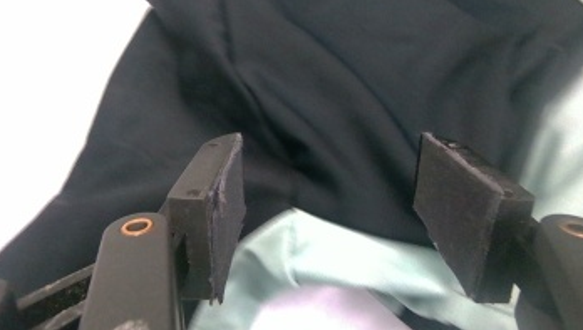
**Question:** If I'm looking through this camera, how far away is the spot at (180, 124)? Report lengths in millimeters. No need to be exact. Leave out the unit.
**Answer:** 189

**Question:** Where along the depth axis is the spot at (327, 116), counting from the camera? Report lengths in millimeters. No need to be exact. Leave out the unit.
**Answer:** 204

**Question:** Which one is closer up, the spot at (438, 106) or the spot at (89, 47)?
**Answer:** spot at (89, 47)

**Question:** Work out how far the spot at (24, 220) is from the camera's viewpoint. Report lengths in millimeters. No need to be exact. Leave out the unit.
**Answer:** 143

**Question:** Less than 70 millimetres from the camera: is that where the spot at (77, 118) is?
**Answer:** No

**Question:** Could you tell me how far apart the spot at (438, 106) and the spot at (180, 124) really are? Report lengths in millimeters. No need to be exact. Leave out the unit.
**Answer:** 153

